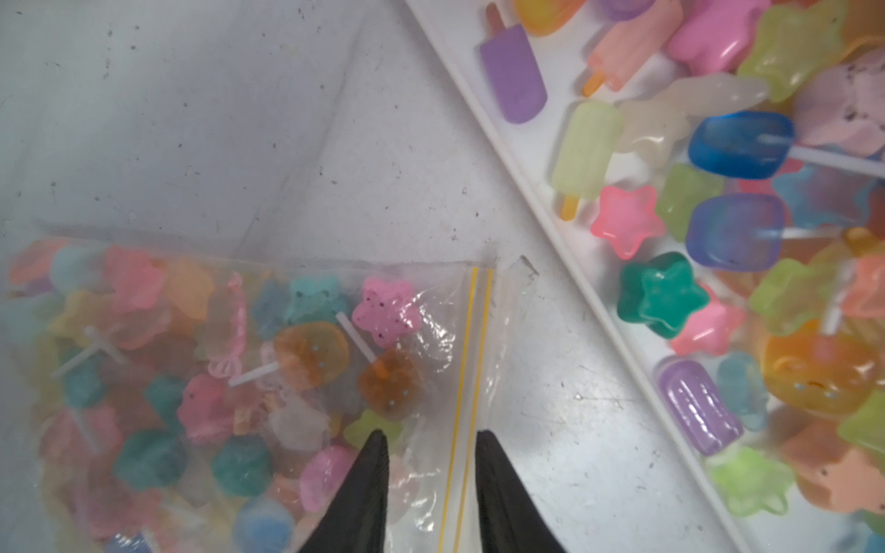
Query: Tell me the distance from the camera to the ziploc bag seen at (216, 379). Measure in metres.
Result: 0.112
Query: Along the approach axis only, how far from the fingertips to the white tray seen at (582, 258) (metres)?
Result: 0.030
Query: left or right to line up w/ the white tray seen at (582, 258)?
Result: right
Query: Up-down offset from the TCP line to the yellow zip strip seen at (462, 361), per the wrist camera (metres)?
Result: up: 0.010
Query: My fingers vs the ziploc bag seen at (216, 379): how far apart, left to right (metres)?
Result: left: 0.079
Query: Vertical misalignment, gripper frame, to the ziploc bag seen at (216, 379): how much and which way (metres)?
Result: up: 0.005
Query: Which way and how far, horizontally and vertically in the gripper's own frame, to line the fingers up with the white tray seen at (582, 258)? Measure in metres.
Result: right: 0.047, up: 0.046
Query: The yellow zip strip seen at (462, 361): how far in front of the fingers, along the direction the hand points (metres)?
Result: 0.025
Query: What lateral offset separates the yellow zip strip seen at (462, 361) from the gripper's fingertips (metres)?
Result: right: 0.009
